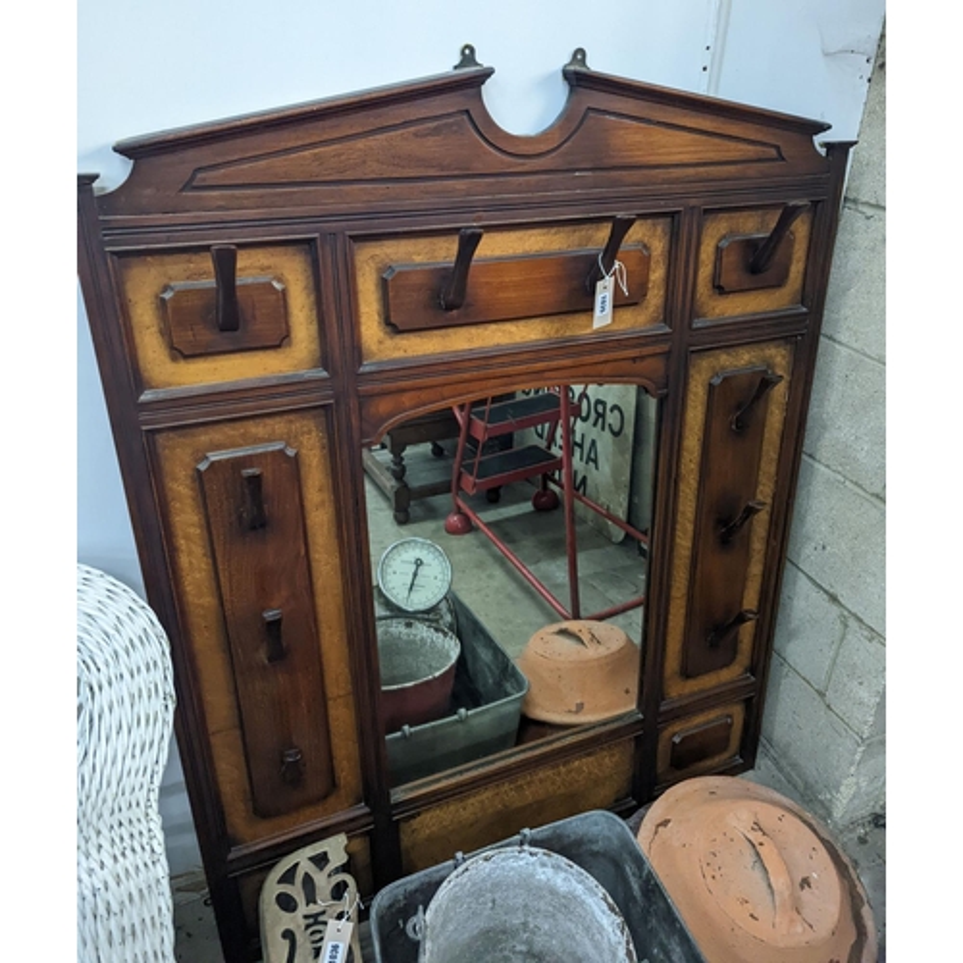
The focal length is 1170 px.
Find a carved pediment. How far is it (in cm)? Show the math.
Location: (461, 147)
Endpoints: (103, 199), (819, 130)
Apparent size = √((819 - 103)² + (199 - 130)²) = 719 px
Actual size ≈ 96.0 cm
Depth = focal length × actual size / apparent size = 1170 × 96.0 / 719 = 156.2 cm
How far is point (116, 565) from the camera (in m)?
1.750
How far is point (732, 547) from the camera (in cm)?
198.5
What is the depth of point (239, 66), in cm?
151.5
